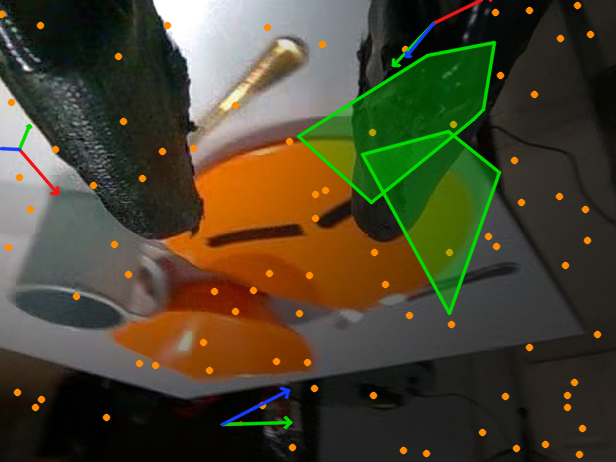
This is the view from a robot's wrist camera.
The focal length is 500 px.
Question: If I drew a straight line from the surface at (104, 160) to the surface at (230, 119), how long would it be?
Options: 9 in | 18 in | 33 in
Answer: 9 in

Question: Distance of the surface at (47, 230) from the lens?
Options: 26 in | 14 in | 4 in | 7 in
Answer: 14 in

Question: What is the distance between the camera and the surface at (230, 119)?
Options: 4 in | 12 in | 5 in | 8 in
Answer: 12 in

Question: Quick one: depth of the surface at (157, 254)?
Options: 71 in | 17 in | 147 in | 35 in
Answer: 17 in

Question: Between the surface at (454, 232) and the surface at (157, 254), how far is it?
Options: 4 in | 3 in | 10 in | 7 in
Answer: 10 in

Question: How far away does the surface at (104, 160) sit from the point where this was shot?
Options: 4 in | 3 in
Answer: 3 in

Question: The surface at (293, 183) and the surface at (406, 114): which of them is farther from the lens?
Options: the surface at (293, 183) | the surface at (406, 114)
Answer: the surface at (293, 183)

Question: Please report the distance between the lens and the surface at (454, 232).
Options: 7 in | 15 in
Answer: 15 in

